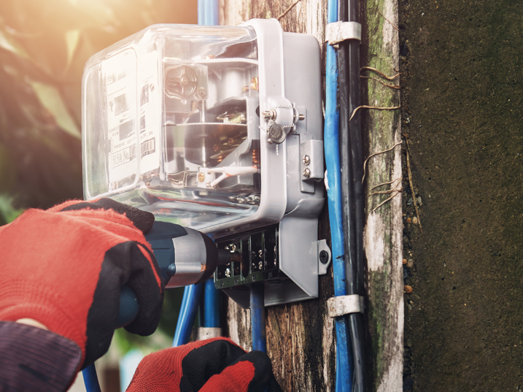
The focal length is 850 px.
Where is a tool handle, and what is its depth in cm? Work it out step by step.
Position in the image: (127, 307)
Edges: (122, 327), (130, 287)
Size in the image = √((130 − 122)² + (327 − 287)²) = 41 px
Actual size ≈ 2.3 cm
Distance = focal length × actual size / size in the image = 850 × 2.3 / 41 = 47.7 cm
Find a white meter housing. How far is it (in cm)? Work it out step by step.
Position in the image: (213, 135)
Edges: (97, 54), (329, 251)
Size in the image = √((329 − 97)² + (251 − 54)²) = 304 px
Actual size ≈ 21.0 cm
Distance = focal length × actual size / size in the image = 850 × 21.0 / 304 = 58.7 cm
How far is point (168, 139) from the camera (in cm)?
57.7
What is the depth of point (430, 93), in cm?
53.8
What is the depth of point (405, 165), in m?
0.534
